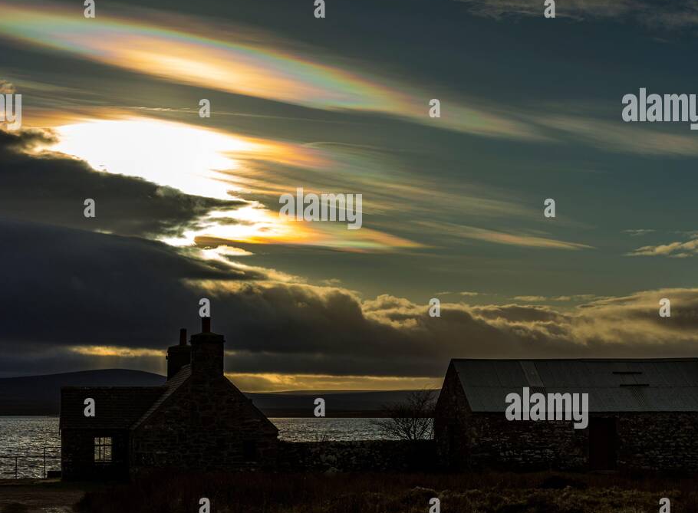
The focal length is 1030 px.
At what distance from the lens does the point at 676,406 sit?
4897 centimetres

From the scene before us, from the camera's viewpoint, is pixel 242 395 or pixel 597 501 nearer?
pixel 597 501

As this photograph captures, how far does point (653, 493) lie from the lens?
114 ft

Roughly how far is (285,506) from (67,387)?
2246 cm

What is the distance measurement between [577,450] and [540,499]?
1567cm

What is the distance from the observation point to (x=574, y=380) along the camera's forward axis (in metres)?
51.2

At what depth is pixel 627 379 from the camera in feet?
167

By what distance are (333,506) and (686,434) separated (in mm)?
24093

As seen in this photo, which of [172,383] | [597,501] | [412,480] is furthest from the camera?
[172,383]

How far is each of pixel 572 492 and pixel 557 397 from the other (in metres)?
14.8

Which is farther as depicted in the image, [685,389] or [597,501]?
[685,389]

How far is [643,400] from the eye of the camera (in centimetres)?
4920

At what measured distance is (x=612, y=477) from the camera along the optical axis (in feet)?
142

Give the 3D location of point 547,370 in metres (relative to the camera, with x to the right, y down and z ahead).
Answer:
(9.98, 5.75, 52.21)

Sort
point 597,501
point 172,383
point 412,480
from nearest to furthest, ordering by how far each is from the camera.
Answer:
point 597,501 < point 412,480 < point 172,383

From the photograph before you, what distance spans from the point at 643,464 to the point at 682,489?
11289 mm

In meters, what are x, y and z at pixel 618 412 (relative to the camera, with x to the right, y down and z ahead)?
(12.52, 7.27, 48.29)

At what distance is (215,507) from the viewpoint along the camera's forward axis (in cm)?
3035

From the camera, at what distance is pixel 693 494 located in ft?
110

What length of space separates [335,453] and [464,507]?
15.2m

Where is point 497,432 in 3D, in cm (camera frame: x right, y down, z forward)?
(670, 798, 4686)

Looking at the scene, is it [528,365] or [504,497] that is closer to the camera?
[504,497]

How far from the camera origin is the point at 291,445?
147 ft
